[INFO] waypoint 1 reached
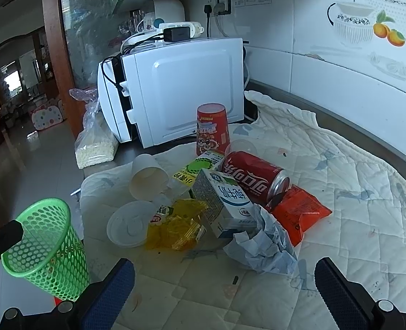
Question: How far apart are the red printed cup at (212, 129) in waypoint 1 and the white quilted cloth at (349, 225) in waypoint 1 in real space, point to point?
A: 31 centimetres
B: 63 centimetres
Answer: A: 31 centimetres

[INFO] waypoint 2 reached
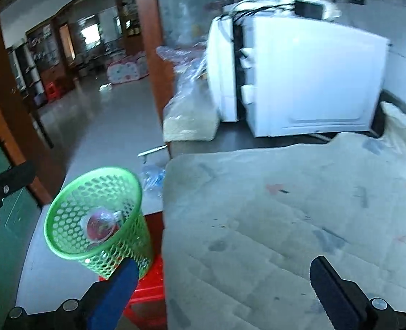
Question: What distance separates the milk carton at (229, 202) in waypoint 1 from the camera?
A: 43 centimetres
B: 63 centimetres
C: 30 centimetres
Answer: C: 30 centimetres

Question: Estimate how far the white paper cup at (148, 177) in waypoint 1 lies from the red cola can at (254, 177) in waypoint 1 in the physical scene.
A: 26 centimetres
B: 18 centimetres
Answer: B: 18 centimetres

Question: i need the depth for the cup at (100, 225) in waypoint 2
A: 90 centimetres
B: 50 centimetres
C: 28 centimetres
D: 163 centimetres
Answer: B: 50 centimetres

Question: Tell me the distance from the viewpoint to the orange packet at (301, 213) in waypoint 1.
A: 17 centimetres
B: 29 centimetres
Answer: B: 29 centimetres

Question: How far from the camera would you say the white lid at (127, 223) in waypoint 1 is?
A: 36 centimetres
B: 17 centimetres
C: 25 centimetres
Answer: A: 36 centimetres

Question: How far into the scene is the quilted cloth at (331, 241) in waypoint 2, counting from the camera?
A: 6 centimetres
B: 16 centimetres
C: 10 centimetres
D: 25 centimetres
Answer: D: 25 centimetres

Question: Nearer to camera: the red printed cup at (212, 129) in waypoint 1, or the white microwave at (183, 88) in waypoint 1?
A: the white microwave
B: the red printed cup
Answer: B: the red printed cup

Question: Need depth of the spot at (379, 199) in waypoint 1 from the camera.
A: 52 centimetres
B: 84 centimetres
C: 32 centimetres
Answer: C: 32 centimetres

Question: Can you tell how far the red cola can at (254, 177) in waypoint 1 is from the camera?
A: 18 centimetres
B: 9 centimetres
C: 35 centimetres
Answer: C: 35 centimetres

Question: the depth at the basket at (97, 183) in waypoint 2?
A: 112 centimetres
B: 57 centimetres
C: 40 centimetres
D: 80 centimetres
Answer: B: 57 centimetres

